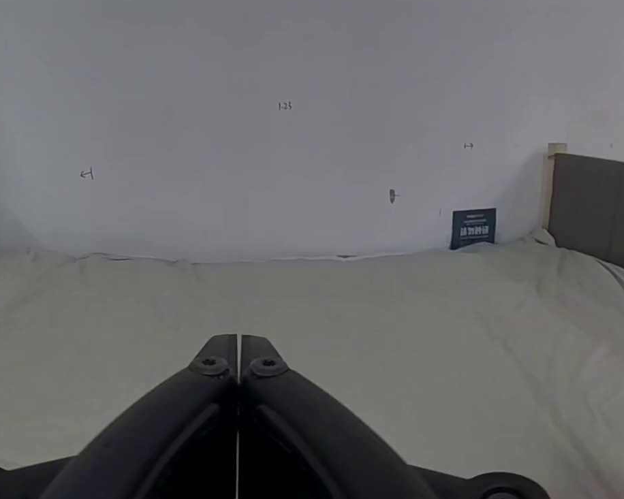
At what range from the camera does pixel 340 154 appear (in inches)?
45.86

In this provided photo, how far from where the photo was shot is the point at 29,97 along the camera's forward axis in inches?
37.92

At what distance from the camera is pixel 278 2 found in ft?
3.25

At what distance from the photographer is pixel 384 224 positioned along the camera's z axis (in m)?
1.26

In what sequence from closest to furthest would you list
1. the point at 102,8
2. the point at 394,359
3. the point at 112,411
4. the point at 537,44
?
the point at 112,411 < the point at 394,359 < the point at 102,8 < the point at 537,44

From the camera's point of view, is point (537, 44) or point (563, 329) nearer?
point (563, 329)

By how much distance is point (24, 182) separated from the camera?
1.05 metres

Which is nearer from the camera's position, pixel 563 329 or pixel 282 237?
pixel 563 329

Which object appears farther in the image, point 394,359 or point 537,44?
point 537,44

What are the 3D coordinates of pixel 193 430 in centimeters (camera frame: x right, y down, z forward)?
(-2.2, 3.8, 7.2)

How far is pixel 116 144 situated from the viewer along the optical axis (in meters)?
1.06

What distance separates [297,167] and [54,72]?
85.4 centimetres

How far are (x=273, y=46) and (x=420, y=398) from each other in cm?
98.6

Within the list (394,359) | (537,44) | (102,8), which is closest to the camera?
(394,359)

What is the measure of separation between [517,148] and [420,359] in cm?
94.7

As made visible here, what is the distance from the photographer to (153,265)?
104.1 centimetres

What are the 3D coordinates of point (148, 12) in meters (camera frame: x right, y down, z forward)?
(-0.483, -0.707, 0.941)

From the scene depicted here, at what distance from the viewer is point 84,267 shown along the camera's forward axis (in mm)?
978

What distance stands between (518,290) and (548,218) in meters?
0.50

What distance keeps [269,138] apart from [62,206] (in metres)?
0.73

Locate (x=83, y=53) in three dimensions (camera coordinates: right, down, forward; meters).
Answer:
(-0.706, -0.594, 0.949)

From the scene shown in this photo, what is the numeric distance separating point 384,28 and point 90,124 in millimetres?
982

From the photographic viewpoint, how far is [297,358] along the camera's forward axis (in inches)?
26.64
